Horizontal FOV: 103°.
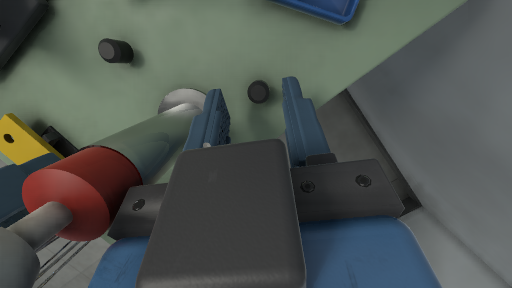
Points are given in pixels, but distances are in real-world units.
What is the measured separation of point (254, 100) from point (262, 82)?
0.61 inches

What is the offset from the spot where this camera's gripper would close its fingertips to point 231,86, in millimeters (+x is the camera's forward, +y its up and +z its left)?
(29, 18, 20)

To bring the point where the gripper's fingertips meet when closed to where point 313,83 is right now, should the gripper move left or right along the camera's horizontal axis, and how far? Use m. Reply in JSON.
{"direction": "right", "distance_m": 0.051}

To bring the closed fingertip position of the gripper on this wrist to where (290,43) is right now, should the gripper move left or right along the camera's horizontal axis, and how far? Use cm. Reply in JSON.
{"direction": "right", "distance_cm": 2.9}

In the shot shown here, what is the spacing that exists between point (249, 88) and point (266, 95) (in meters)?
0.015

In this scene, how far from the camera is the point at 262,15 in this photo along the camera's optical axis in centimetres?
16.3

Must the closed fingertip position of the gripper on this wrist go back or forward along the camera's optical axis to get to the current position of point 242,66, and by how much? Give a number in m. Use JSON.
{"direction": "forward", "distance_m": 0.023}

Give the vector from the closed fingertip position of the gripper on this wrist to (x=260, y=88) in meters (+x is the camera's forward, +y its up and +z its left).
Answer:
(0.009, 0.011, -0.005)

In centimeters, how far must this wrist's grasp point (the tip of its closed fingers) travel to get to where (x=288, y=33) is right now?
6.3

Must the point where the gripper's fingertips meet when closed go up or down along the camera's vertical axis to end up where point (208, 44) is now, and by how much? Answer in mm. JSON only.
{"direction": "up", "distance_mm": 50}

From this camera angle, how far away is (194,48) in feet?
0.573

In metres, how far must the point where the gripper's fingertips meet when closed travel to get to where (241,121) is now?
0.043

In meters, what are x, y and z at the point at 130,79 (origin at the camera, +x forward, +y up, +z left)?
(0.187, 0.058, 0.113)

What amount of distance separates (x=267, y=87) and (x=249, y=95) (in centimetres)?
1.6

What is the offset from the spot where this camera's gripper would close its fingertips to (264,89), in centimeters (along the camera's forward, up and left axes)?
(0.9, 1.0, -0.8)

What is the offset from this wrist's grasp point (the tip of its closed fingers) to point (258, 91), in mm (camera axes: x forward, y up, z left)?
(10, 8, -3)

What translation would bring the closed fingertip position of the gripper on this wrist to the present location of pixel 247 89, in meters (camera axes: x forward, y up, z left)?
(0.029, 0.015, 0.006)

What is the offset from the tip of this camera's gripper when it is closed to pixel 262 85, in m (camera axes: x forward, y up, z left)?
(0.008, 0.013, -0.006)

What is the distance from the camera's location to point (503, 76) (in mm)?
232

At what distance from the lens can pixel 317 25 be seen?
0.163 meters
